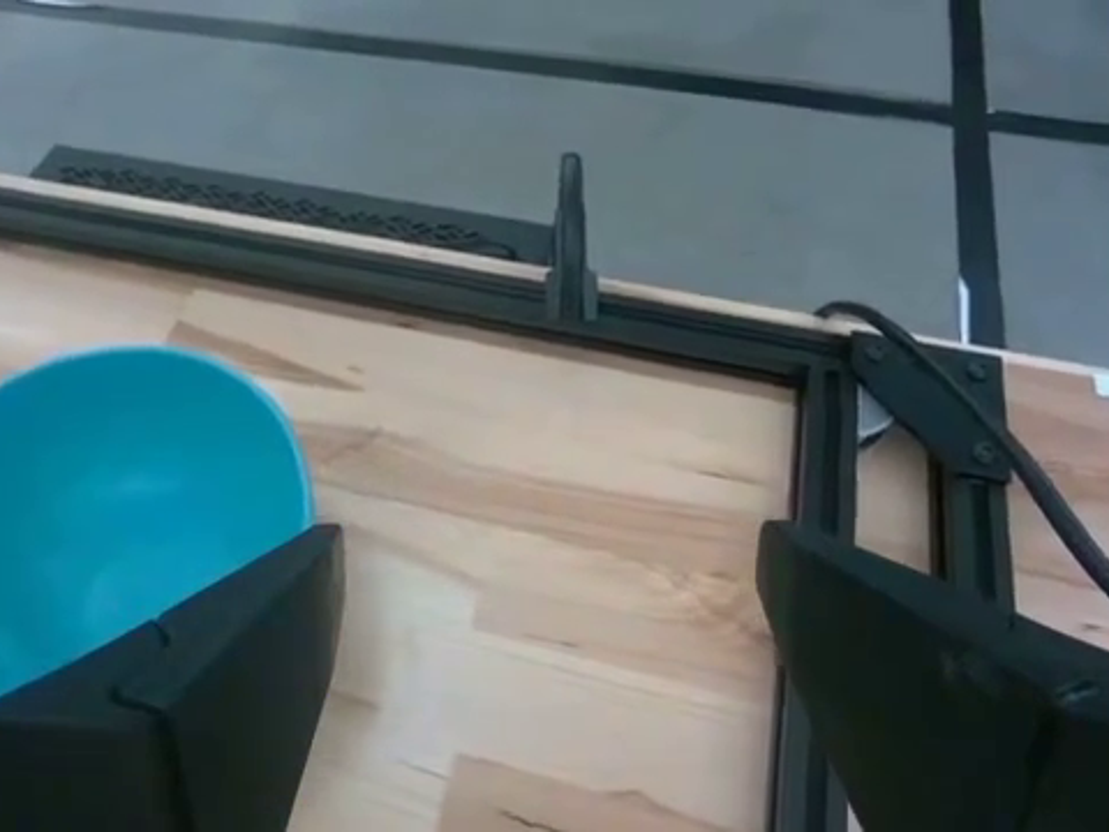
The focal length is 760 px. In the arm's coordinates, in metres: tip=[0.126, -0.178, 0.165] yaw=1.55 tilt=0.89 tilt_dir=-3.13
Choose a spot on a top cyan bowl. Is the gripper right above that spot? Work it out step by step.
Top cyan bowl: at (105, 484)
Where the gripper would land: (529, 731)
Offset right in the image ≈ -0.164 m
Offset up in the image ≈ 0.085 m
Image right, in the arm's axes = (cos(yaw), sin(yaw)) = (cos(1.55), sin(1.55)) = (0.021, 1.000)
Image up, in the arm's axes = (-sin(yaw), cos(yaw)) = (-1.000, 0.021)
Move = offset right · image right + offset up · image up = -0.164 · (0.021, 1.000) + 0.085 · (-1.000, 0.021) = (-0.088, -0.162) m
New position = tip + move = (0.126, -0.178) + (-0.088, -0.162) = (0.038, -0.340) m
Length of the move = √((-0.088)² + (-0.162)²) = 0.184 m
Lined up (within 0.02 m)? 0.184 ≥ 0.02, so no
